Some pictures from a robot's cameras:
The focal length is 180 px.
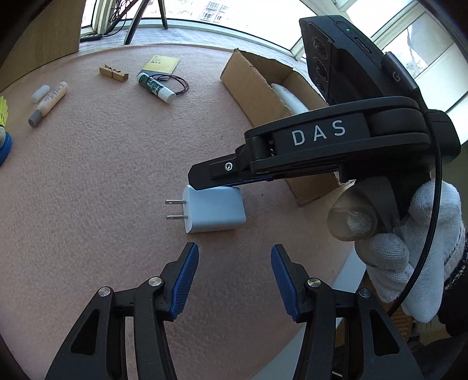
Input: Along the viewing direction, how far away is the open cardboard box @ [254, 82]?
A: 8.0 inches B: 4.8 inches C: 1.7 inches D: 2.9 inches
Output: A
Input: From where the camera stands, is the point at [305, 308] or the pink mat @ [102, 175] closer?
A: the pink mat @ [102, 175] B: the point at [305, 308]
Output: B
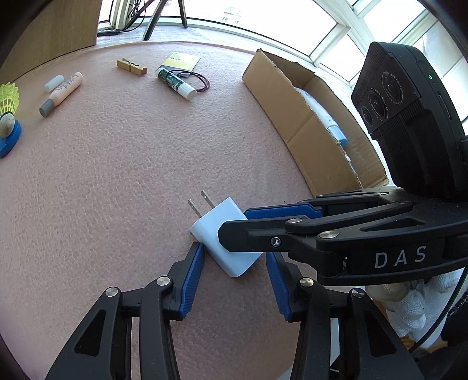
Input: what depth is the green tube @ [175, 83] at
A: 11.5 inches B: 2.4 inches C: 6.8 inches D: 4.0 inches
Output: C
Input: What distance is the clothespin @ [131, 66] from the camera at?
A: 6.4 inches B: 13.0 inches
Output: A
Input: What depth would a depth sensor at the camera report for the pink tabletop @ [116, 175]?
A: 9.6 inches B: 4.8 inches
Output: B
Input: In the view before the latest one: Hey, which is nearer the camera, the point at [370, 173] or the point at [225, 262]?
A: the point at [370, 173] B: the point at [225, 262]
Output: A
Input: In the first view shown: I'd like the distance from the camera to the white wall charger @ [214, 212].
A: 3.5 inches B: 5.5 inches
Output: B
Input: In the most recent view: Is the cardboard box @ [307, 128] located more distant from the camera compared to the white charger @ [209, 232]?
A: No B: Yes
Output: B
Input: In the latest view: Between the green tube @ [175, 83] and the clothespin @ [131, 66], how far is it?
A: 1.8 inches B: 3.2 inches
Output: B
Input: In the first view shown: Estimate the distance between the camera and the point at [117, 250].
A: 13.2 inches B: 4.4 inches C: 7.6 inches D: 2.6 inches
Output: B
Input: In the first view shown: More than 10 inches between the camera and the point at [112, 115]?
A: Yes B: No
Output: B
